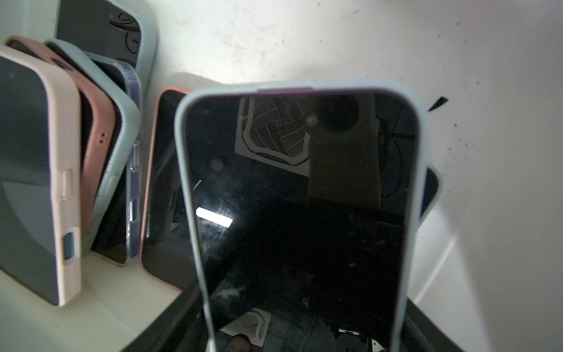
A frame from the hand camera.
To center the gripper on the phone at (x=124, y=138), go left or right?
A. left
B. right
A

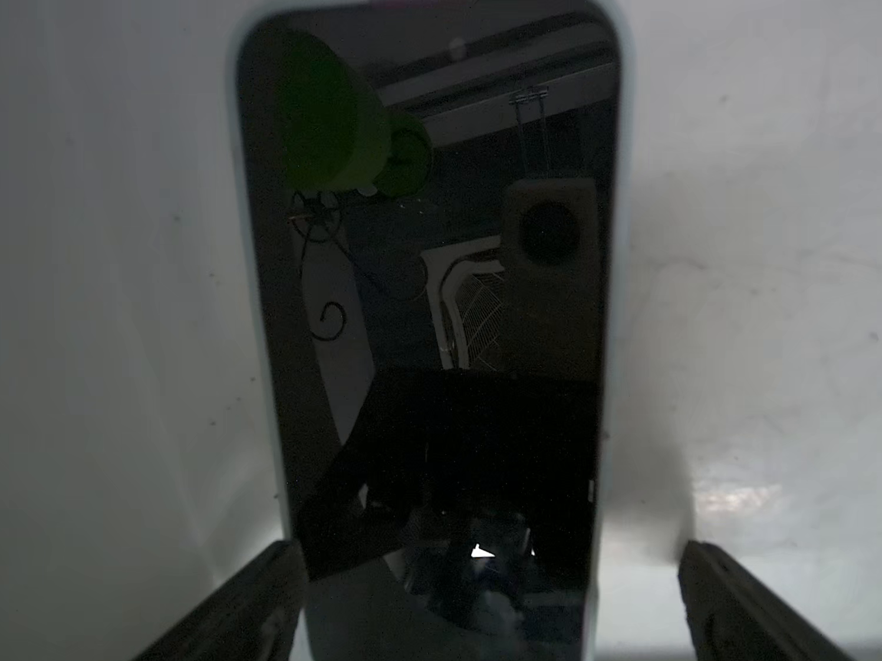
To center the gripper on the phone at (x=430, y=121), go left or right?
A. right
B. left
B

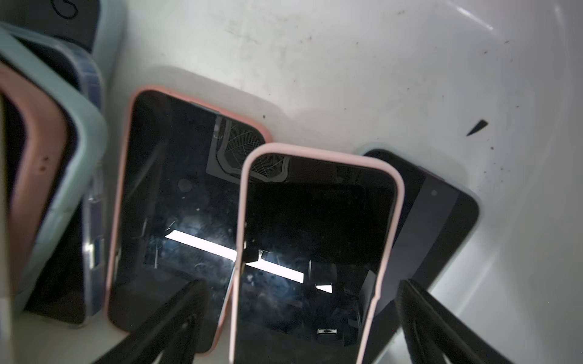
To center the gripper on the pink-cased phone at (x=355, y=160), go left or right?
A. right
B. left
A

